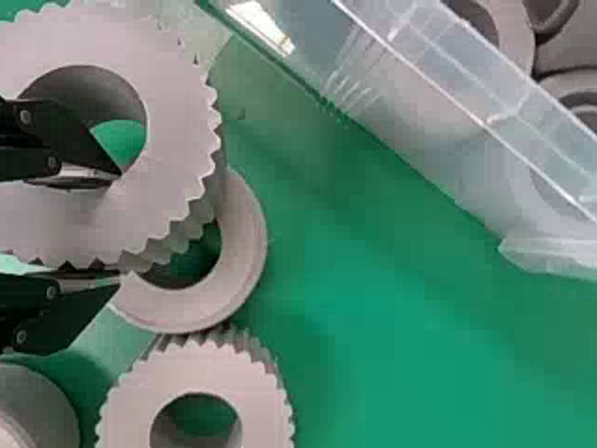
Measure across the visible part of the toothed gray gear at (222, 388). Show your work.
Physical size ≈ 8.8 cm
Endpoints: (115, 388), (283, 388)
Size in pixels = 283 - 115 = 168 px
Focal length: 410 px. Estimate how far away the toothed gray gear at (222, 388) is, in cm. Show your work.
Distance from the camera = focal length * physical size / size in pixels = 410 * 8.8 / 168 = 21.5 cm
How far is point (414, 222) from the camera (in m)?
0.28
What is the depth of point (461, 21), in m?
0.13
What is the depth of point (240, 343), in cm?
22.7
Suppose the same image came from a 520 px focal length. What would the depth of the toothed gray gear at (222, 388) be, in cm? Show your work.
Distance from the camera = focal length * physical size / size in pixels = 520 * 8.8 / 168 = 27.2 cm
